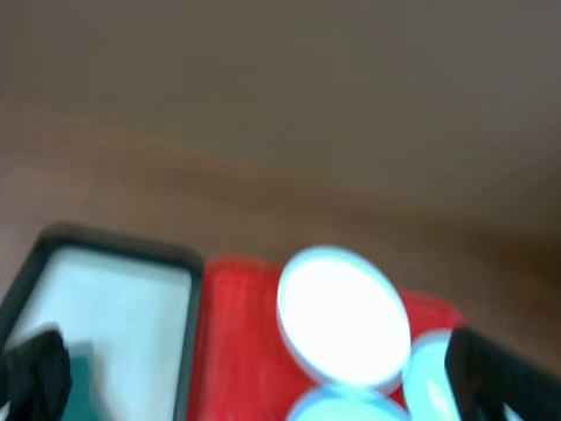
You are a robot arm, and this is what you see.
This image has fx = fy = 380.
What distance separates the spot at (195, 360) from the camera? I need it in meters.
0.400 meters
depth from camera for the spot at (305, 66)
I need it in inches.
23.2 inches
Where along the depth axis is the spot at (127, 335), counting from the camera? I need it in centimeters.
39.4 centimeters
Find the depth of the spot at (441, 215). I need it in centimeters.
79.6 centimeters
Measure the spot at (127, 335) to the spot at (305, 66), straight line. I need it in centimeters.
45.3 centimeters
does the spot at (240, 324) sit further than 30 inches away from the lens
no
